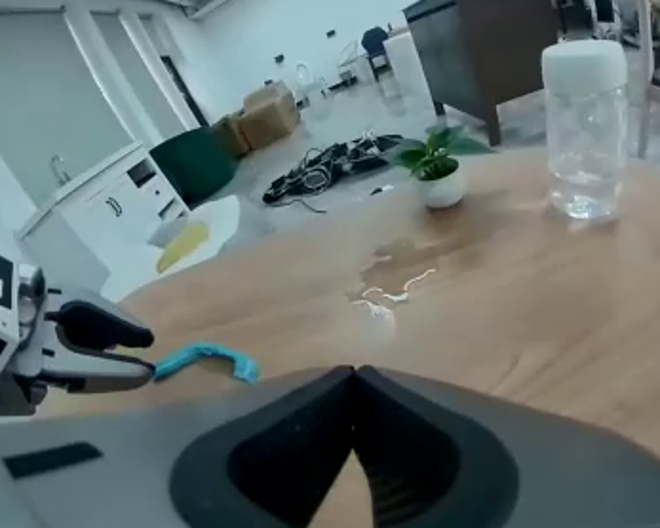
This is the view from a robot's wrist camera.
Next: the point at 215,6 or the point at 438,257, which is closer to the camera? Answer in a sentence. The closer one is the point at 438,257.
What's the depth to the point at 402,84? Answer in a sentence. I'd estimate 307.9 centimetres.
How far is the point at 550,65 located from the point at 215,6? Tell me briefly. Approximately 587.6 centimetres.
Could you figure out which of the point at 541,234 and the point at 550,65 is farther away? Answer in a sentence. The point at 541,234 is deeper.
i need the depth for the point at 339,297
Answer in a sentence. It's about 28.6 centimetres away.
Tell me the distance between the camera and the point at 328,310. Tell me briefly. 28.0 centimetres.
